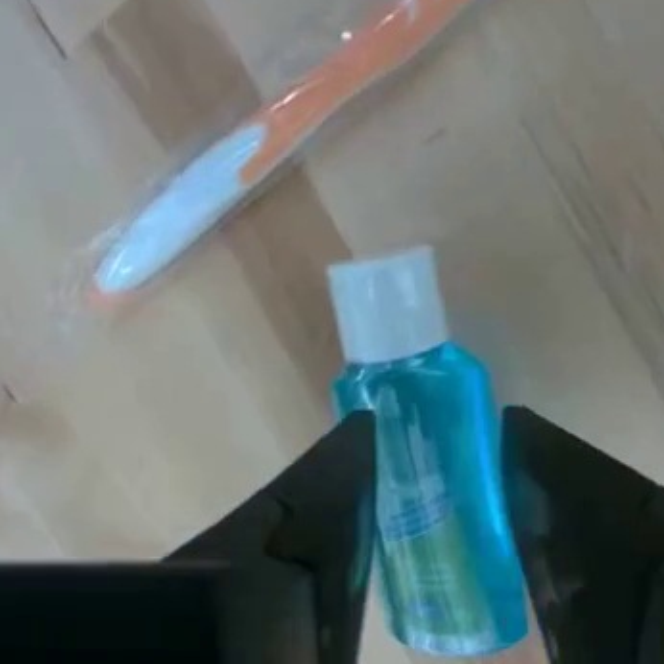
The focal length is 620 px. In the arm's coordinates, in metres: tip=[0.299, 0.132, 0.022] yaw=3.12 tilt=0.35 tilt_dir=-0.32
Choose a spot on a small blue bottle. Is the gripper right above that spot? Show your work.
Small blue bottle: pixel (421, 480)
Going straight down, the gripper lands at: (460, 408)
Offset right in the image ≈ -0.006 m
Offset up in the image ≈ -0.014 m
Image right, in the arm's axes = (cos(yaw), sin(yaw)) = (cos(3.12), sin(3.12)) = (-1.000, 0.022)
Image up, in the arm's axes = (-sin(yaw), cos(yaw)) = (-0.022, -1.000)
Move = offset right × image right + offset up × image up = -0.006 × (-1.000, 0.022) + (-0.014) × (-0.022, -1.000) = (0.006, 0.014) m
New position = tip + move = (0.299, 0.132) + (0.006, 0.014) = (0.305, 0.146) m
Distance to move = √(0.006² + 0.014²) = 0.015 m
Lined up (within 0.02 m)? 0.015 < 0.02, so yes
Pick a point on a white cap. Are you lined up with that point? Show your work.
White cap: pixel (388, 306)
Going straight down, the gripper lands at: (460, 408)
Offset right in the image ≈ -0.015 m
Offset up in the image ≈ 0.019 m
Image right, in the arm's axes = (cos(yaw), sin(yaw)) = (cos(3.12), sin(3.12)) = (-1.000, 0.022)
Image up, in the arm's axes = (-sin(yaw), cos(yaw)) = (-0.022, -1.000)
Move = offset right × image right + offset up × image up = -0.015 × (-1.000, 0.022) + 0.019 × (-0.022, -1.000) = (0.015, -0.019) m
New position = tip + move = (0.299, 0.132) + (0.015, -0.019) = (0.314, 0.113) m
Distance to move = √(0.015² + (-0.019)²) = 0.024 m
Lined up (within 0.02 m)? 0.024 ≥ 0.02, so no
